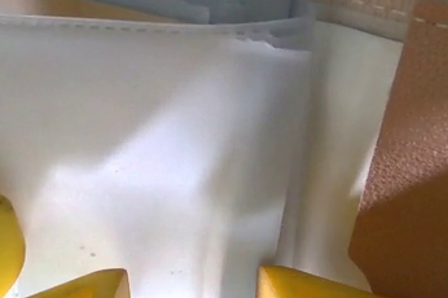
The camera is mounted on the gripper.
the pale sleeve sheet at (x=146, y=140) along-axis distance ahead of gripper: 10 mm.
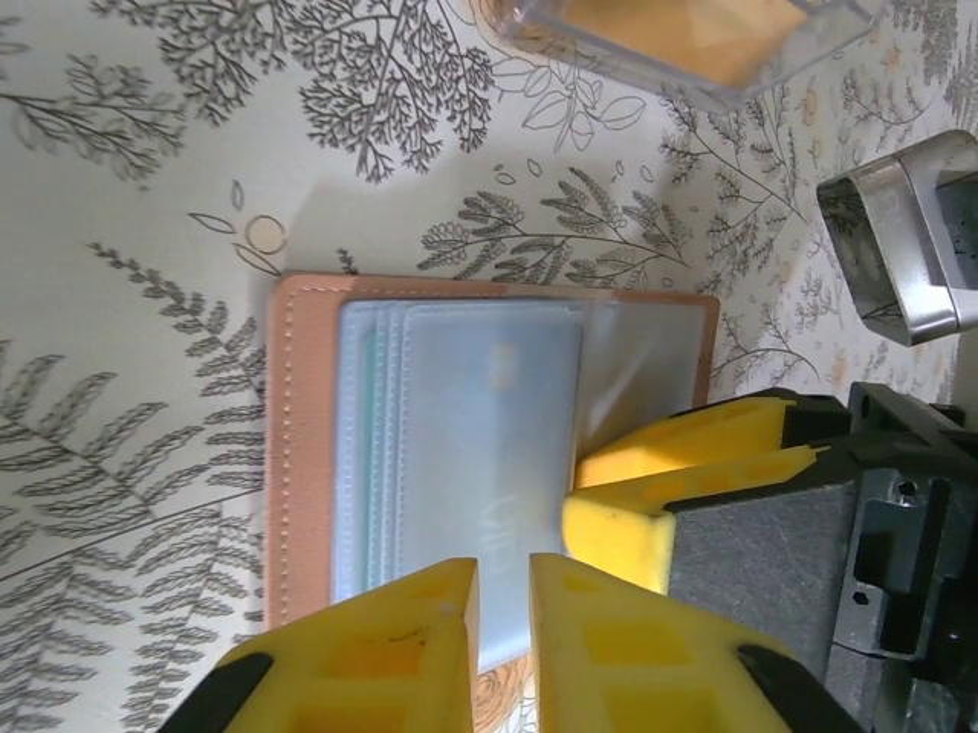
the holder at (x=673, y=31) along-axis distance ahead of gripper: 119 mm.
